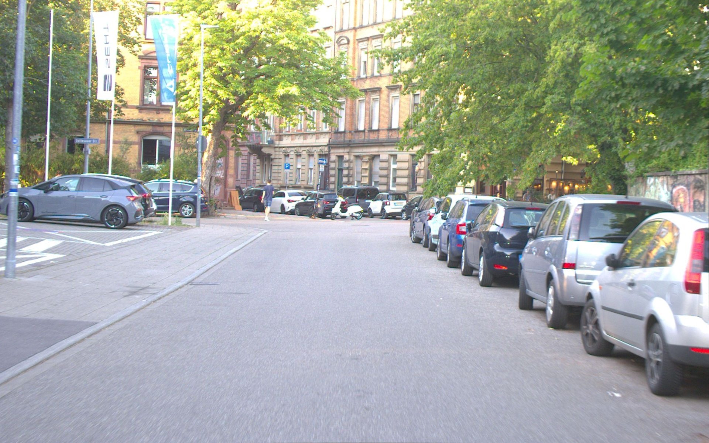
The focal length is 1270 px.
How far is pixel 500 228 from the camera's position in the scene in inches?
848

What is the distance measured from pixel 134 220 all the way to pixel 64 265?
1634 cm

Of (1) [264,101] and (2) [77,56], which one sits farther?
(1) [264,101]

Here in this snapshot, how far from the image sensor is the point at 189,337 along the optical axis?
512 inches

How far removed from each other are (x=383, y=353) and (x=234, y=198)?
48838mm

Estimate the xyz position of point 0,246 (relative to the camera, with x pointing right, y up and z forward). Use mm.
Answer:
(-6986, -574, 25170)

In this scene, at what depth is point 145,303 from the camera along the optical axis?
16.5 meters

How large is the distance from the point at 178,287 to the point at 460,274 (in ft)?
22.2

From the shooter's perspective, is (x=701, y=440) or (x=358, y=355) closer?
(x=701, y=440)

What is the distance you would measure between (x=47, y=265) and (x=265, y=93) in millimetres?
35523

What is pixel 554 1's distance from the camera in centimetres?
3170

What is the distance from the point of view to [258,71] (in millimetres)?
57735

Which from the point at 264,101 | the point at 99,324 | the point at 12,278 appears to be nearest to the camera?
the point at 99,324

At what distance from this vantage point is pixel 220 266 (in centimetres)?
2453

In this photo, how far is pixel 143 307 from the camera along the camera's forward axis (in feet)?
53.2

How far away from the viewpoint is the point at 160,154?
7426 cm

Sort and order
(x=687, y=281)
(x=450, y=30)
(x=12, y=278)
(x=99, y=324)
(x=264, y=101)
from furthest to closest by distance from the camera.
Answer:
1. (x=264, y=101)
2. (x=450, y=30)
3. (x=12, y=278)
4. (x=99, y=324)
5. (x=687, y=281)

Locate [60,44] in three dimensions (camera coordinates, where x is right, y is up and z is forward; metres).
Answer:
(-11.16, 6.55, 48.45)

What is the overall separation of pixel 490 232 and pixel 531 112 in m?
9.89

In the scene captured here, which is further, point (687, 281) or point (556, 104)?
point (556, 104)

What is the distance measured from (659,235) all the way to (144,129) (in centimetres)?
5909

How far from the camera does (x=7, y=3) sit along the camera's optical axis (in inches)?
1590

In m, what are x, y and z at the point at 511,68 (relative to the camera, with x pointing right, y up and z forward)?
(4.31, 3.99, 34.20)
